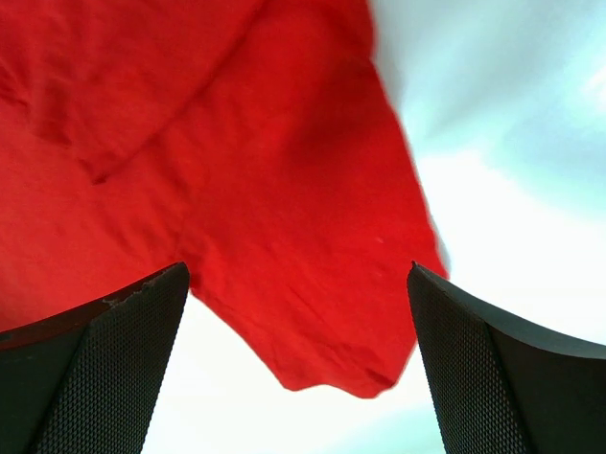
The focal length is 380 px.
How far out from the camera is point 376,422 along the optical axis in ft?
1.014

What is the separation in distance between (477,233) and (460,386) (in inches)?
4.54

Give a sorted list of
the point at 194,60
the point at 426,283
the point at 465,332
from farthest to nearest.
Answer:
the point at 194,60 > the point at 426,283 > the point at 465,332

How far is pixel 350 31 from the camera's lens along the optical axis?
0.155 m

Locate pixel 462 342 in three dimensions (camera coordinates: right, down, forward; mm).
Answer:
(41, 30, 95)

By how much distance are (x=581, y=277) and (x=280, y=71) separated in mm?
184

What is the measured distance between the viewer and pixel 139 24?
0.590 feet

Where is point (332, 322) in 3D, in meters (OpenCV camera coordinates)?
(0.020, 0.065, 0.257)

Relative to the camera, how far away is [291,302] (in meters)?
0.258

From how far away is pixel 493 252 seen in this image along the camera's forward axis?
0.197 metres

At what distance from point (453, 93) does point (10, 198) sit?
1.015 feet

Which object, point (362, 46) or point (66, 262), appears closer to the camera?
point (362, 46)

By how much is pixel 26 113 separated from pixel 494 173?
0.885ft

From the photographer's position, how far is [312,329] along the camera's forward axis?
26.6 centimetres

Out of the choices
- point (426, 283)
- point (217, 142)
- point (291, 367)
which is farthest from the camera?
point (291, 367)

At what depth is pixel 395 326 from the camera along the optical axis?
0.241m

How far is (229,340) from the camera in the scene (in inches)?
11.97

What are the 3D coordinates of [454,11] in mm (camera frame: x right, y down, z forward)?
(60, -85, 145)

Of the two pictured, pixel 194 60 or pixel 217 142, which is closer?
pixel 194 60

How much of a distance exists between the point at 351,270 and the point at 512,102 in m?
0.123

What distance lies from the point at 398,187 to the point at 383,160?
17 millimetres

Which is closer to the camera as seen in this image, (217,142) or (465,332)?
(465,332)

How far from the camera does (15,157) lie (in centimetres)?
25.6
